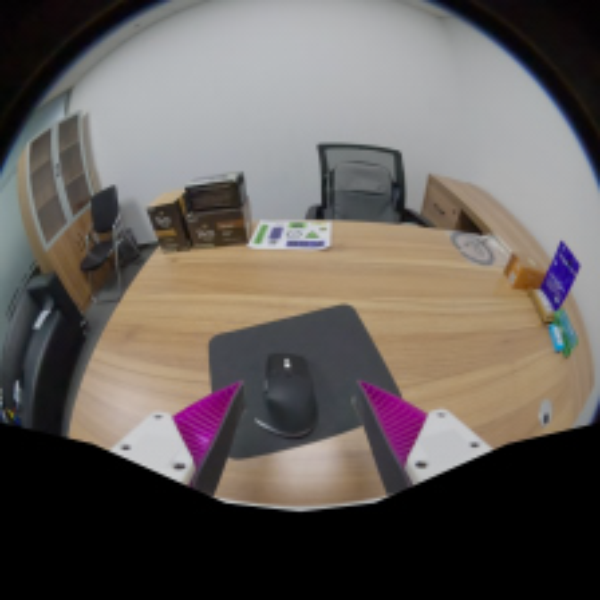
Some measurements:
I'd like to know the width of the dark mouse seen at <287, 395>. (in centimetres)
6 centimetres.
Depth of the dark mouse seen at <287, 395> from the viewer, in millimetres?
263 millimetres.
